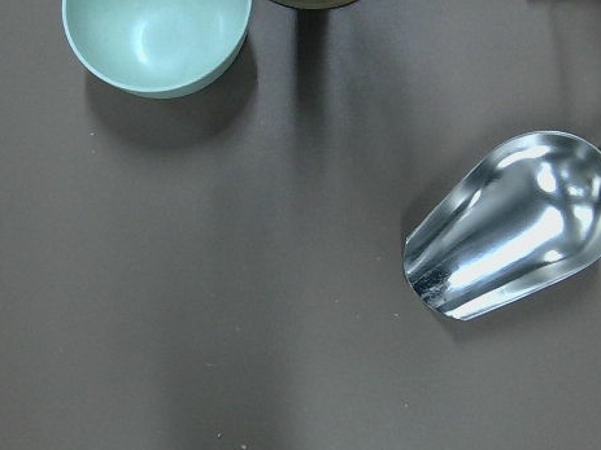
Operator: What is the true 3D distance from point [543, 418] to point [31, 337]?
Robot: The distance of point [543, 418] from point [31, 337] is about 37.0 centimeters.
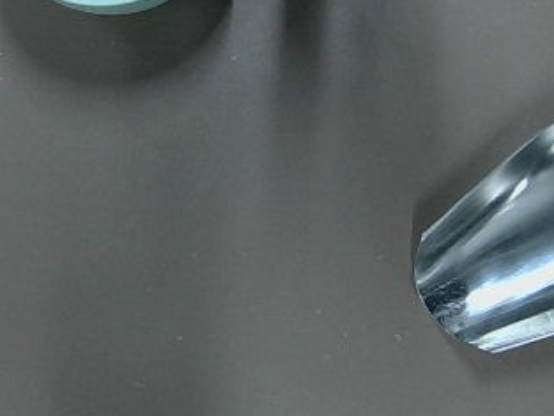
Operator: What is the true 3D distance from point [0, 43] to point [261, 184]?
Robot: The distance of point [0, 43] from point [261, 184] is about 16.8 centimeters.
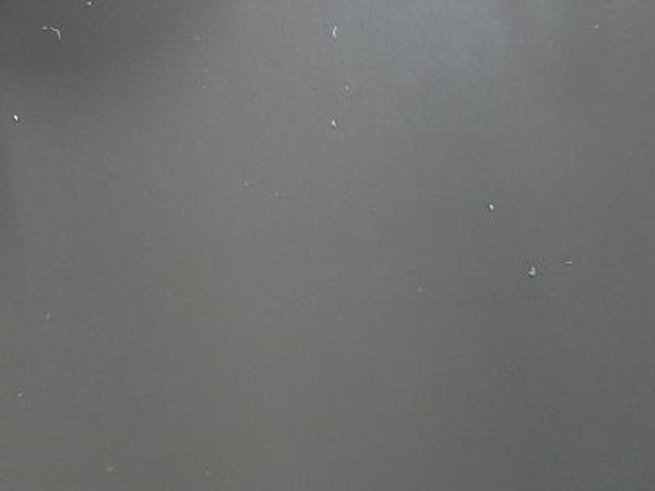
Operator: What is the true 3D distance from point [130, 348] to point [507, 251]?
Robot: The distance of point [130, 348] from point [507, 251] is about 23.8 centimeters.
